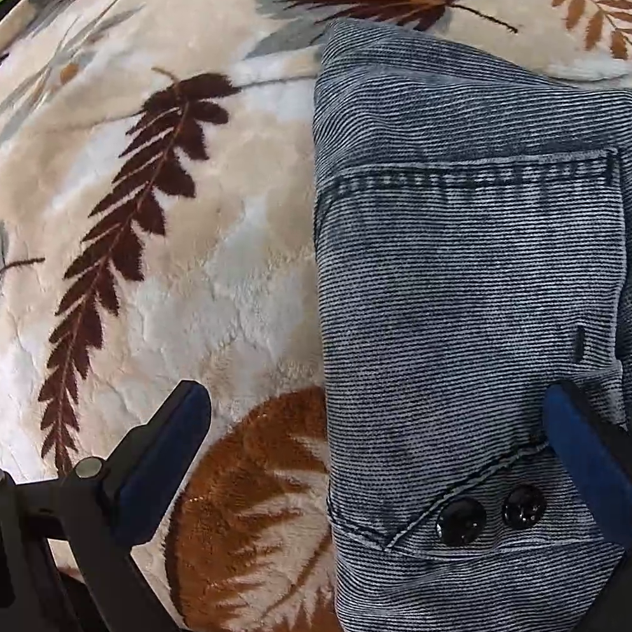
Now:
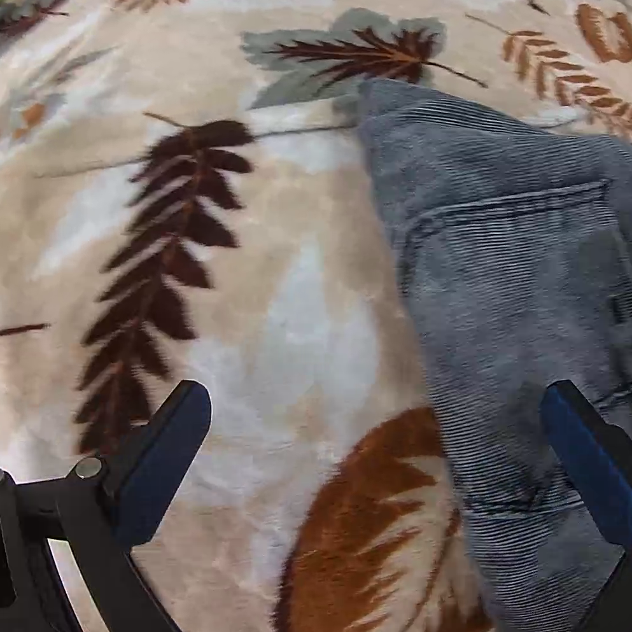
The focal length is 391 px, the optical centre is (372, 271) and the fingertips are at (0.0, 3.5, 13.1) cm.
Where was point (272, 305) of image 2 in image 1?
[209, 255]
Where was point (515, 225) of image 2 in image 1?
[464, 198]
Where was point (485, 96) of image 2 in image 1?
[510, 41]
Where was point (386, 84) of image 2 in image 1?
[353, 24]
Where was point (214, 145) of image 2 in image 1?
[202, 97]
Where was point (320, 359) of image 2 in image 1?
[241, 315]
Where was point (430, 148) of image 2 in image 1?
[371, 96]
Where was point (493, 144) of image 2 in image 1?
[453, 92]
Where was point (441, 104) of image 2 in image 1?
[404, 44]
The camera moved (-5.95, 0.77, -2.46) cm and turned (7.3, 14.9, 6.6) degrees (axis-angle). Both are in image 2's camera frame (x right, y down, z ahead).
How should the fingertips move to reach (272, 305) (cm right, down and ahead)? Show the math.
Match in image 1: (209, 255)
Lens distortion: small
Corrected for the turn = (209, 255) rotated by (-7.3, -14.9, -6.6) degrees = (72, 335)
Disparity in x = 72 - 272 = -200 px
Pixels from centre = 72 - 372 = -300 px
Depth = (focal length * move right - pixels from centre * move ahead) / disparity = (391 * (-5.95) - (-300) * (-2.46)) / (-200) = (-2326.45 - 738) / (-200) = -3064.45 / (-200) = 15.3 cm
Right of the camera ≈ -4.1 cm
Down from the camera ≈ 1.4 cm
Offset = (right, down, depth) - fingertips = (-4.1, 1.4, 15.3) - (0.0, 3.5, 13.1) = (-4.1, -2.1, 2.2) cm
Between the fingers? no
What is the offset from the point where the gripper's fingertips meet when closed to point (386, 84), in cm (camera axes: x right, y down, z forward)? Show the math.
Match in image 1: (353, 24)
Lens distortion: noticeable, but triangulation still works here
Corrected for the turn = (353, 24) rotated by (-7.3, -14.9, -6.6) degrees = (227, 87)
Disparity in x = 227 - 386 = -159 px
Pixels from centre = 227 - 372 = -145 px
Depth = (focal length * move right - pixels from centre * move ahead) / disparity = (391 * (-5.95) - (-145) * (-2.46)) / (-159) = (-2326.45 - 356.7) / (-159) = -2683.15 / (-159) = 16.9 cm
Right of the camera ≈ 0.6 cm
Down from the camera ≈ -8.8 cm
Offset = (right, down, depth) - fingertips = (0.6, -8.8, 16.9) - (0.0, 3.5, 13.1) = (0.6, -12.3, 3.8) cm
Between the fingers? no
